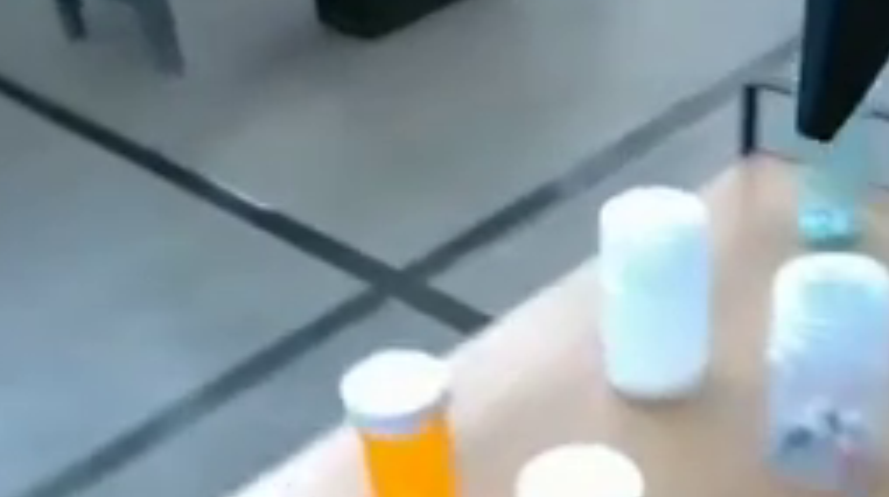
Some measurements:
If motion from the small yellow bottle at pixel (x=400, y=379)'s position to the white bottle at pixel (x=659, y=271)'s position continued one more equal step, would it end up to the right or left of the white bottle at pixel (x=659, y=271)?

right

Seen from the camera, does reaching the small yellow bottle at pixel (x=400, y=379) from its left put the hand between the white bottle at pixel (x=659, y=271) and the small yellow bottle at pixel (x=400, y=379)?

no

